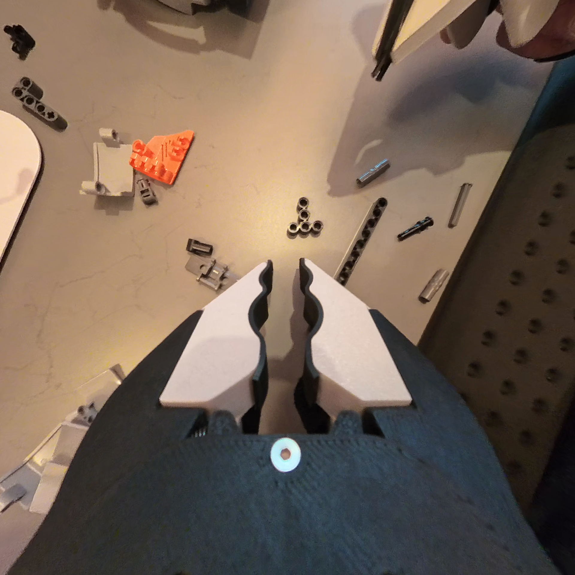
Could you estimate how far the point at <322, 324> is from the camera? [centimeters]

Close to 8.7 centimeters.

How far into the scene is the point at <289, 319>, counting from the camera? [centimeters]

Looks like 16.3 centimeters.

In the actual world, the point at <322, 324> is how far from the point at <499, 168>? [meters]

~0.194 meters

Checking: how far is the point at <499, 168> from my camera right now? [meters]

Approximately 0.175 meters.

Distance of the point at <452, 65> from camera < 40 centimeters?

yes

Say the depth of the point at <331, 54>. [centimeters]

Estimated at 17.1 centimeters.

